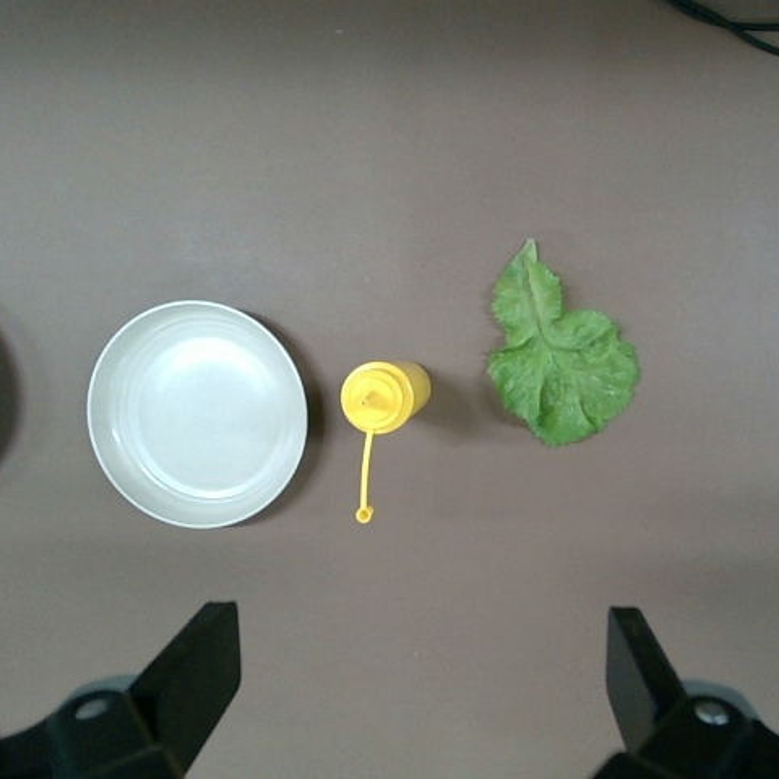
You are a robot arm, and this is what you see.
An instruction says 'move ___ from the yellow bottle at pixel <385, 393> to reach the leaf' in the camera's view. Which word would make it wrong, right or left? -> Left.
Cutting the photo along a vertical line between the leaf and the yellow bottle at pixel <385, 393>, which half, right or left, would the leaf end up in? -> Right.
